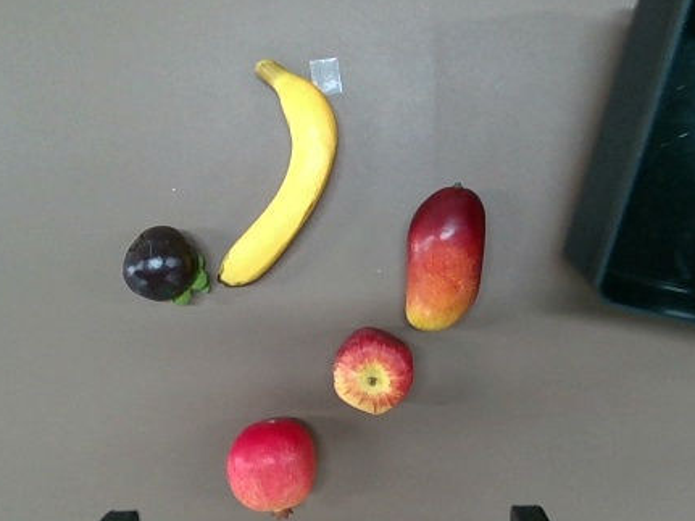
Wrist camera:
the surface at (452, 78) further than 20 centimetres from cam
Yes.
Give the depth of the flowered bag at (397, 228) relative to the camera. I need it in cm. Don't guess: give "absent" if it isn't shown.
absent
